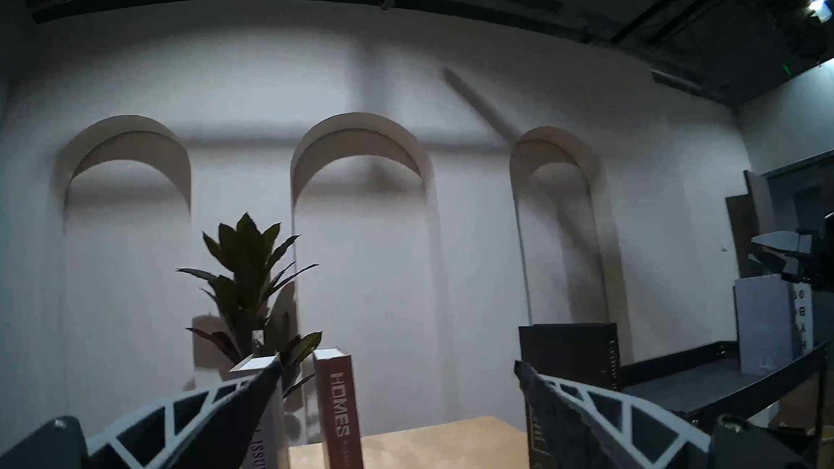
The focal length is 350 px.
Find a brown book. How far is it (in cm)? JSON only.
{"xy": [339, 420], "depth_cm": 40.5}
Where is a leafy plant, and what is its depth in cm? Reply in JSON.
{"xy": [242, 249], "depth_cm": 139.5}
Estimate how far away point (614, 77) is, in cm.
249.3
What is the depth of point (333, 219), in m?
2.018
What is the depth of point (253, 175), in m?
1.746
